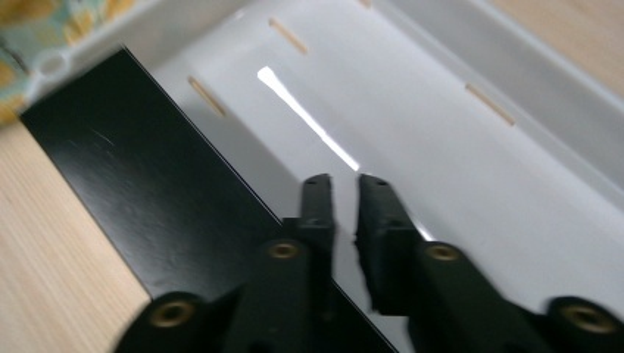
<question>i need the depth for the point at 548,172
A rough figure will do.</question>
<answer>174 millimetres.</answer>
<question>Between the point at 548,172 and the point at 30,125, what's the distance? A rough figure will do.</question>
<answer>255 millimetres.</answer>
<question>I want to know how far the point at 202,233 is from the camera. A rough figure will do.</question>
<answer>123 millimetres.</answer>
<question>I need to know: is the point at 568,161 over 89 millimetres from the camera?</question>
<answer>Yes.</answer>
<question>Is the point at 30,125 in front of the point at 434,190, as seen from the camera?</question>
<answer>Yes.</answer>
